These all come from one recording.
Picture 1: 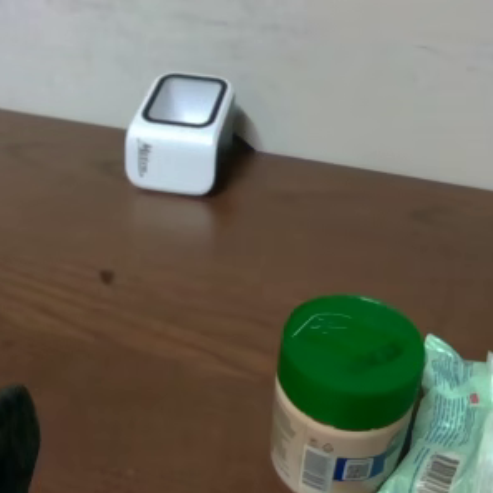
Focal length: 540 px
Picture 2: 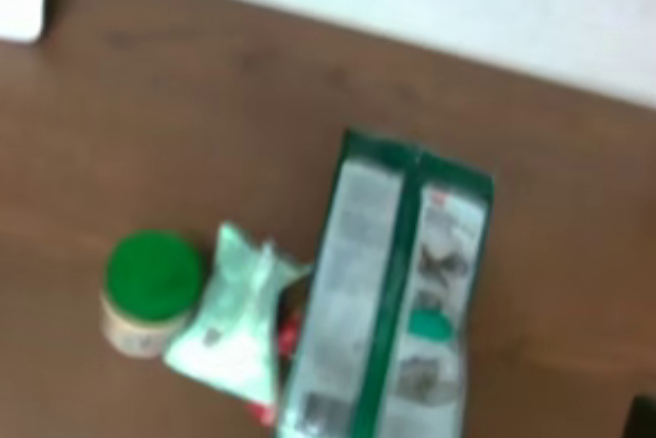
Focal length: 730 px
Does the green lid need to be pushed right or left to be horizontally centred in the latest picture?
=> right
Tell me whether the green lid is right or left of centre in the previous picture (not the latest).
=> right
